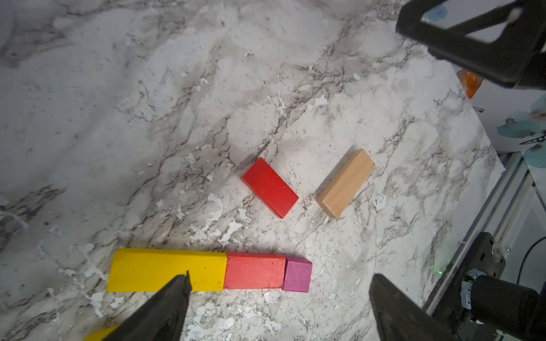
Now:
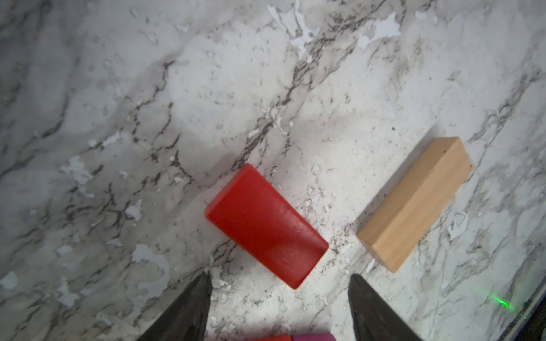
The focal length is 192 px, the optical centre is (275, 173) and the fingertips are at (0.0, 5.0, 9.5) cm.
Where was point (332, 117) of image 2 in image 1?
[297, 139]
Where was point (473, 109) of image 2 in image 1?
[376, 137]
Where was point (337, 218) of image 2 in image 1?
[304, 189]
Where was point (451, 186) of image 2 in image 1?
[363, 174]
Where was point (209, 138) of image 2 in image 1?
[242, 147]
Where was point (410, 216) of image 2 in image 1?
[341, 187]
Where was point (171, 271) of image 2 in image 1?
[223, 208]
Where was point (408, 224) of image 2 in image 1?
[341, 191]
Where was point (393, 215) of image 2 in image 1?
[332, 186]
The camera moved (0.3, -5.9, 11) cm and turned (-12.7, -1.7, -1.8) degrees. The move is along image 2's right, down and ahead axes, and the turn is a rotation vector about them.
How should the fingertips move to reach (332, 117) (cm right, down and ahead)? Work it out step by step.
In image 1: (297, 139)
Lens distortion: small
With the camera's turn undone = (297, 139) rotated by (12.7, 1.7, 1.8) degrees = (306, 93)
Disparity in x = 306 - 332 = -26 px
Pixels from centre = 306 - 275 = 31 px
Depth = (focal length * move right - pixels from centre * move ahead) / disparity = (192 * 0.3 - 31 * 11) / (-26) = (57.6 - 341) / (-26) = -283.4 / (-26) = 10.9 cm
Right of the camera: about 3.2 cm
Down from the camera: about -3.0 cm
Offset = (right, down, depth) - fingertips = (3.2, -3.0, 10.9) - (0.0, 5.0, 9.5) = (3.2, -8.0, 1.4) cm
Is that point where the fingertips would close? no
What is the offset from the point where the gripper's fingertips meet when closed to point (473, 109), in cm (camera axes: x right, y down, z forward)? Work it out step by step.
In image 1: (376, 137)
Lens distortion: small
With the camera's turn undone = (376, 137) rotated by (12.7, 1.7, 1.8) degrees = (393, 93)
Disparity in x = 393 - 473 = -80 px
Pixels from centre = 393 - 275 = 118 px
Depth = (focal length * move right - pixels from centre * move ahead) / disparity = (192 * 0.3 - 118 * 11) / (-80) = (57.6 - 1298) / (-80) = -1240.4 / (-80) = 15.5 cm
Right of the camera: about 16.1 cm
Down from the camera: about -4.9 cm
Offset = (right, down, depth) - fingertips = (16.1, -4.9, 15.5) - (0.0, 5.0, 9.5) = (16.1, -9.9, 6.0) cm
Is that point where the fingertips would close? no
